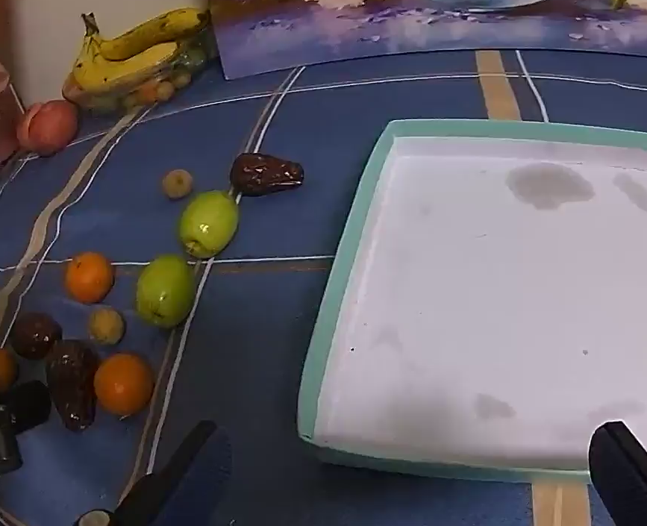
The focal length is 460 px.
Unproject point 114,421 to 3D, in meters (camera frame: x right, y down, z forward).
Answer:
(-0.129, 0.091, 0.243)

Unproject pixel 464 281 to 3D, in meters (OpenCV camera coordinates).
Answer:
(0.077, 0.010, 0.243)

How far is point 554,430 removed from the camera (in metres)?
0.18

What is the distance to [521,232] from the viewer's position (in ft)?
0.84

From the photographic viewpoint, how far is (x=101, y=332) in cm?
27.2

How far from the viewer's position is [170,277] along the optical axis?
266mm

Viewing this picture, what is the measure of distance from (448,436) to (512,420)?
1.21 inches

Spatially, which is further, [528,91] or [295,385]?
[528,91]

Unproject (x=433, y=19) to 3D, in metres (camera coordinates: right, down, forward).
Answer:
(0.105, -0.262, 0.428)

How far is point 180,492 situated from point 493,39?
492 mm

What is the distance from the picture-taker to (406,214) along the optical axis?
28.8 centimetres

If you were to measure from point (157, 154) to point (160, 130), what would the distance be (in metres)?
0.06

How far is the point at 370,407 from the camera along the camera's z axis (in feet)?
0.69

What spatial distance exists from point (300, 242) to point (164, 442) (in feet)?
0.49

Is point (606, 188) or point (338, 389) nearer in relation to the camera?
point (338, 389)

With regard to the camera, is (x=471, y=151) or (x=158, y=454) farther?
(x=471, y=151)

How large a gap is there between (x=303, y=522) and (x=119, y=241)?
27.2 cm

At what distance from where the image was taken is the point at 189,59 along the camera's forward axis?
52.8cm

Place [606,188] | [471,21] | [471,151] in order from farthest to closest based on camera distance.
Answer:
1. [471,21]
2. [471,151]
3. [606,188]

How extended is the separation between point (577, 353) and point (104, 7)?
713 mm

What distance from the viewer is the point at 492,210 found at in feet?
0.90

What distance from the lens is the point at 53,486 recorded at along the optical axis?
0.729 feet

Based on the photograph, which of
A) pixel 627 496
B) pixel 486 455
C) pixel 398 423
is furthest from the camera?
pixel 398 423
